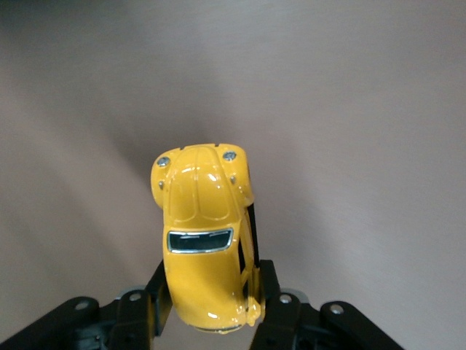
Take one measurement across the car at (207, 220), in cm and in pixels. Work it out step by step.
True size ≈ 9.1 cm
Edges: (195, 145), (225, 332)
Size in pixels = √((225 - 195)² + (332 - 145)²) = 189 px
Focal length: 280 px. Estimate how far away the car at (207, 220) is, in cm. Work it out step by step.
Distance from the camera = focal length · true size / size in pixels = 280 · 9.1 / 189 = 13.5 cm
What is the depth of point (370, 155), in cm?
19.9
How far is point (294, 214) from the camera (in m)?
0.215
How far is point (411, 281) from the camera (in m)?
0.231
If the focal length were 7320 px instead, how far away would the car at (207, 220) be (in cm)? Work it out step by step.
Distance from the camera = focal length · true size / size in pixels = 7320 · 9.1 / 189 = 352.4 cm
